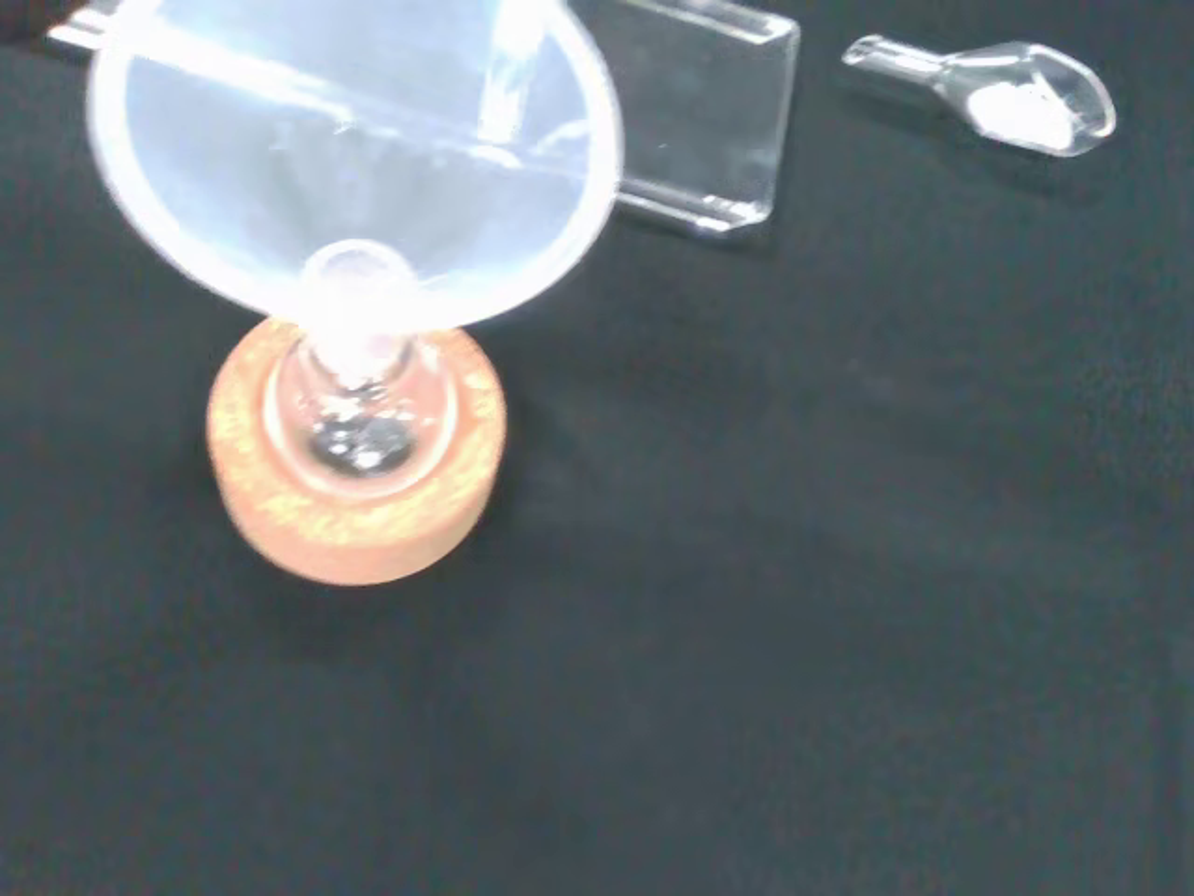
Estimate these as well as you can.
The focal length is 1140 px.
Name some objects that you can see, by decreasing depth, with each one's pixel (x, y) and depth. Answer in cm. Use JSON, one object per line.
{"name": "clear plastic tray", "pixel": [706, 86], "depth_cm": 42.6}
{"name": "round cork ring", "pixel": [305, 532], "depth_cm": 29.6}

